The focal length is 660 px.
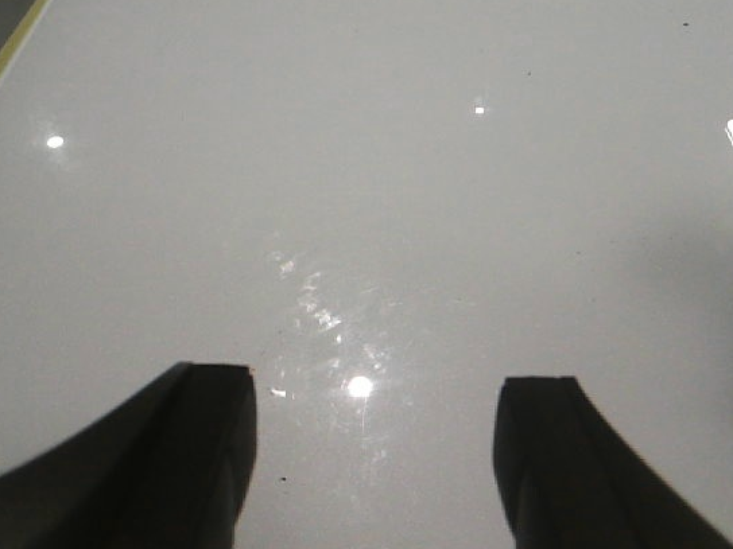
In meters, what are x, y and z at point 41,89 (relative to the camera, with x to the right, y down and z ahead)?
(-0.285, -0.163, 0.590)

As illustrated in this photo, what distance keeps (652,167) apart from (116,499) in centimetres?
47.3

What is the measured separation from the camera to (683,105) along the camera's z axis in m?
0.519

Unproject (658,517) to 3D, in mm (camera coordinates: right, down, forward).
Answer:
(35, 29, 79)

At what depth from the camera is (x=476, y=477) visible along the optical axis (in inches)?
13.38

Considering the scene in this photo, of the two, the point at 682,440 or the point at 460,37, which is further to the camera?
the point at 460,37

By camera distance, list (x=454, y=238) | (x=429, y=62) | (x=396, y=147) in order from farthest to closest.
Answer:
(x=429, y=62), (x=396, y=147), (x=454, y=238)

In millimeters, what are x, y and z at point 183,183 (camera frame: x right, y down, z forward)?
(-137, -68, 499)

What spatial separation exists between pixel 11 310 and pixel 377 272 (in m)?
0.235

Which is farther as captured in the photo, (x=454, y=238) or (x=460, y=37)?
(x=460, y=37)

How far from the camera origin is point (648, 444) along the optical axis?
0.345m

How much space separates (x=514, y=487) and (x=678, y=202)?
409mm

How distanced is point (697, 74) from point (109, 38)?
0.531 m

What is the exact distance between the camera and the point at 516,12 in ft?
2.043

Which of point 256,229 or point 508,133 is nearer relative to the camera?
point 256,229

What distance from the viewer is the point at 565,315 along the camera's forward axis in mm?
400

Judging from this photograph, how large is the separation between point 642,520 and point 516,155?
44.0cm

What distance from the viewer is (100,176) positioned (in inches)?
20.05

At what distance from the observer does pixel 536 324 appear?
15.60 inches

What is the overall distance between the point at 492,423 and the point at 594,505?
283 mm

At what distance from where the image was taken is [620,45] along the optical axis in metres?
0.578

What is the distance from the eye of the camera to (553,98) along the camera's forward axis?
53.5 centimetres

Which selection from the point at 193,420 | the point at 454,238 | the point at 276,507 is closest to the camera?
the point at 193,420
